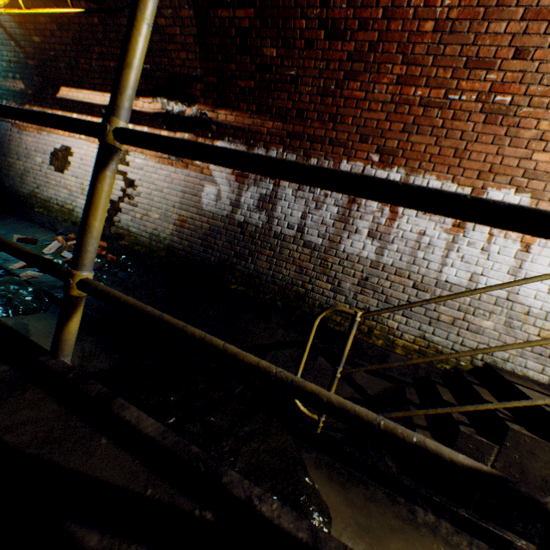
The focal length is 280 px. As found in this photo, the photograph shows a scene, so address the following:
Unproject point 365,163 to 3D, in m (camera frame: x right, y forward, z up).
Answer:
(1.17, 3.54, 1.43)

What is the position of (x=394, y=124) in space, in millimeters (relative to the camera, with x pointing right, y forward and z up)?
(1453, 3332, 1827)

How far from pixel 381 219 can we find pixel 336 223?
57 cm

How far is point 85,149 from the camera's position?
5.37 meters

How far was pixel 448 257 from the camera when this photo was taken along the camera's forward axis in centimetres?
326

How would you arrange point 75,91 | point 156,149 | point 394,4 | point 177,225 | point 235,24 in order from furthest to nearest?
point 75,91, point 177,225, point 235,24, point 394,4, point 156,149

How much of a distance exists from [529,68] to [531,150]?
0.77 m

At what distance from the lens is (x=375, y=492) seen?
2.06m

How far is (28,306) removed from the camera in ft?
10.2

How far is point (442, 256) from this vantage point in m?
3.28

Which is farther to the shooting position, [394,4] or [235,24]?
[235,24]

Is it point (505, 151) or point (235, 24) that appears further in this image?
point (235, 24)

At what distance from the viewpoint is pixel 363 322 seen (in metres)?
3.60

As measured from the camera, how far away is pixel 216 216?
436cm

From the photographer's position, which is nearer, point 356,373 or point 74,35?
point 356,373

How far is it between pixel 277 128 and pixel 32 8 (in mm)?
5160

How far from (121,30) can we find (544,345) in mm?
7216

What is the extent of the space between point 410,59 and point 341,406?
12.7 ft

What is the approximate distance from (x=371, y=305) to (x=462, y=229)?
4.49 ft

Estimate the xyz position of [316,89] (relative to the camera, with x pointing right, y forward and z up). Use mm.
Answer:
(540, 3562, 2399)

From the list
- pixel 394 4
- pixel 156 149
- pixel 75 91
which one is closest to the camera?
pixel 156 149

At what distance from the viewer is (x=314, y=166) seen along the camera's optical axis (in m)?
0.59

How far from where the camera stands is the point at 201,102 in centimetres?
429
